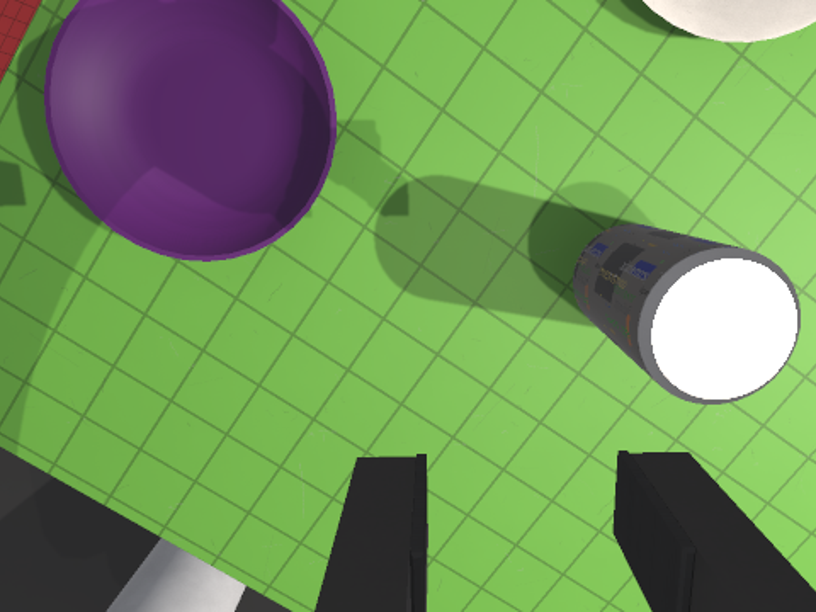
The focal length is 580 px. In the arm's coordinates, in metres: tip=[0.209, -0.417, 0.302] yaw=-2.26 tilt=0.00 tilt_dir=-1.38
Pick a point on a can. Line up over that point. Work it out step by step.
Can: pixel (689, 310)
Where the gripper would land: (462, 279)
Error right in the image ≈ 0.083 m
Error up in the image ≈ 0.008 m (as if seen from straight overhead; perspective puts the point's pixel below the landing spot)
Image right, in the arm's axes = (cos(yaw), sin(yaw)) = (cos(-2.26), sin(-2.26)) = (-0.636, -0.772)
Image up, in the arm's axes = (-sin(yaw), cos(yaw)) = (0.772, -0.636)
Move = error right × image right + error up × image up = 0.083 × (-0.636, -0.772) + 0.008 × (0.772, -0.636) = (-0.047, -0.069) m
New position = tip + move = (0.209, -0.417) + (-0.047, -0.069) = (0.162, -0.486) m
Distance to move = √((-0.047)² + (-0.069)²) = 0.083 m
Lined up before the move (within 0.02 m)? 0.083 ≥ 0.02, so no
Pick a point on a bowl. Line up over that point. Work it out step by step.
Bowl: pixel (191, 121)
Where the gripper would land: (462, 279)
Error right in the image ≈ -0.151 m
Error up in the image ≈ 0.092 m
Image right, in the arm's axes = (cos(yaw), sin(yaw)) = (cos(-2.26), sin(-2.26)) = (-0.636, -0.772)
Image up, in the arm's axes = (-sin(yaw), cos(yaw)) = (0.772, -0.636)
Move = error right × image right + error up × image up = -0.151 × (-0.636, -0.772) + 0.092 × (0.772, -0.636) = (0.167, 0.058) m
New position = tip + move = (0.209, -0.417) + (0.167, 0.058) = (0.376, -0.359) m
Distance to move = √(0.167² + 0.058²) = 0.177 m
Lined up before the move (within 0.02 m)? 0.177 ≥ 0.02, so no
